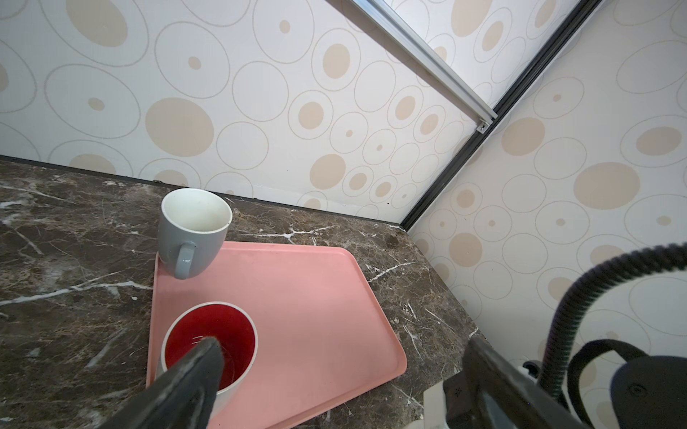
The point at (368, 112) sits 58.6 cm from the camera.
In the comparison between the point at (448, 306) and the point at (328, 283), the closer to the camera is the point at (328, 283).
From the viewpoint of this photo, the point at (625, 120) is 55.6 cm away.
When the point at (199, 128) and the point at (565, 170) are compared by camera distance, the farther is the point at (565, 170).
